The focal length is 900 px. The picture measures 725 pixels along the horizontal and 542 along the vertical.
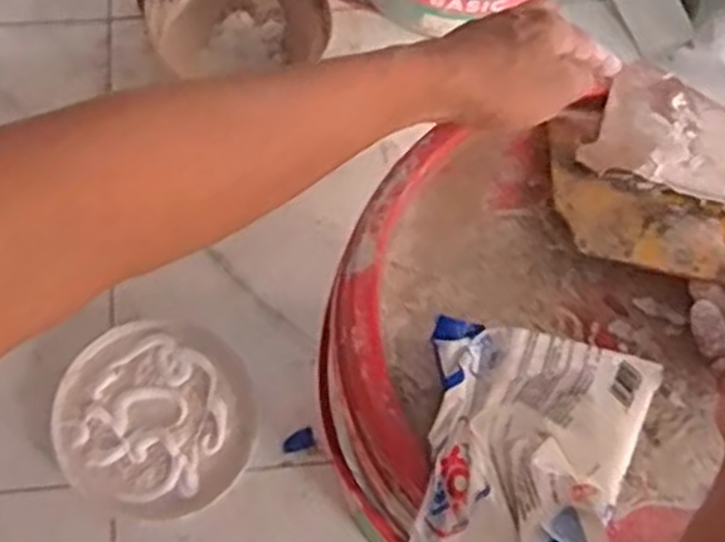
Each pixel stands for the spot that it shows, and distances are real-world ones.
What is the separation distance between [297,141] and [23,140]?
0.387ft

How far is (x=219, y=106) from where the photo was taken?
0.35m

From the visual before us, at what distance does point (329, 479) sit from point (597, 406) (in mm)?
407

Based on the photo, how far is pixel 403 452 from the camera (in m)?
0.46

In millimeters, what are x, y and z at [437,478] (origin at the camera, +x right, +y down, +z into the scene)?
(36, 99, 435)

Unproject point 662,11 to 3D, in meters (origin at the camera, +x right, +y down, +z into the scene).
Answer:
(0.324, -0.281, 0.984)

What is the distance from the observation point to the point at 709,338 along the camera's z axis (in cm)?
48.8

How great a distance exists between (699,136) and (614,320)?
0.12m

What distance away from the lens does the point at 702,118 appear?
532 mm

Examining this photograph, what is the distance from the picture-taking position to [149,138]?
0.32 m

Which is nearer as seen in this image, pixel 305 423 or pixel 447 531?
pixel 447 531

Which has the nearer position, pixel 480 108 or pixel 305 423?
pixel 480 108

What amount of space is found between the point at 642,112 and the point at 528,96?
10.9cm

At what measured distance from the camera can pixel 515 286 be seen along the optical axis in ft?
1.66

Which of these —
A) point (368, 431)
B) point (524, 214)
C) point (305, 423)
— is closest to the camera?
point (368, 431)

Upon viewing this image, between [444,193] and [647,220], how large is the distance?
114 millimetres

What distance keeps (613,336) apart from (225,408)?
0.41 meters

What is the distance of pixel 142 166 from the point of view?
31.8 centimetres

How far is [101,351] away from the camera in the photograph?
812 millimetres

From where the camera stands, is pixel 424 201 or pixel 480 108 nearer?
pixel 480 108

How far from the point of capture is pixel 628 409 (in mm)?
455

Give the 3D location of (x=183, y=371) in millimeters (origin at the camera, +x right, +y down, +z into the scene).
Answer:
(-163, 91, 813)

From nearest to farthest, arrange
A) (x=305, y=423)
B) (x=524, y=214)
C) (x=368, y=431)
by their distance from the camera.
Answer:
(x=368, y=431) → (x=524, y=214) → (x=305, y=423)
